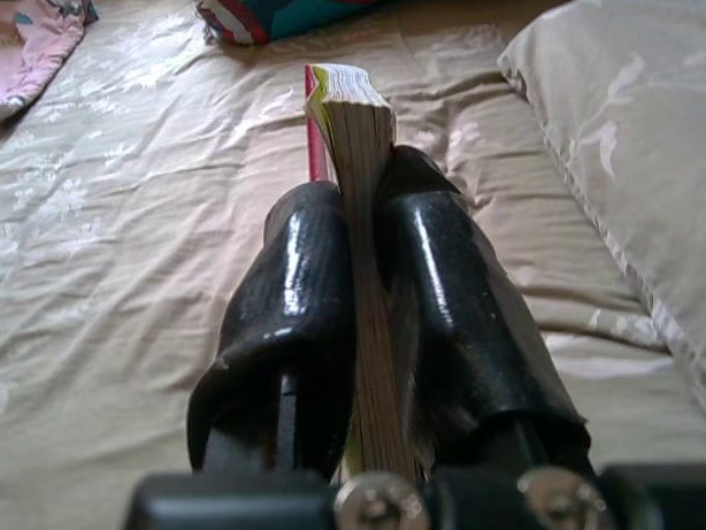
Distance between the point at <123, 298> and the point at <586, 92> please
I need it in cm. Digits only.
53.2
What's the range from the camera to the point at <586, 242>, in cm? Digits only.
44.1
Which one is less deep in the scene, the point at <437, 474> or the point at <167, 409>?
point at <437, 474>
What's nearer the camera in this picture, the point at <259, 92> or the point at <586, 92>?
point at <586, 92>
